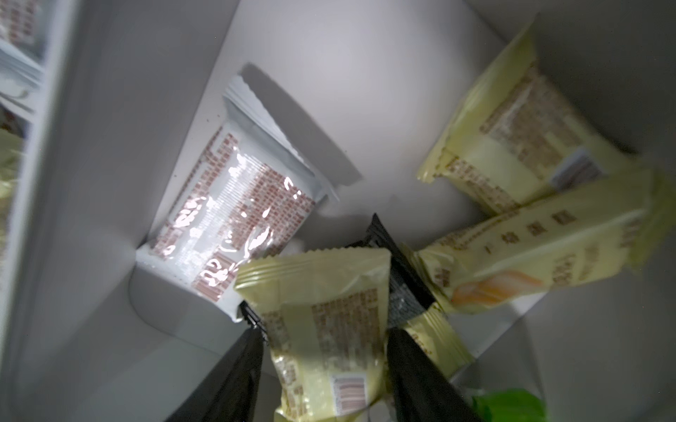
Hey, quick one: is the white packet at (250, 195) or the black packet at (412, 299) closer to the gripper's fingertips? Answer: black packet
Moving the white packet at (250, 195) toward the pale yellow packet at (311, 317): up or down, as seen in the picture? Answer: down
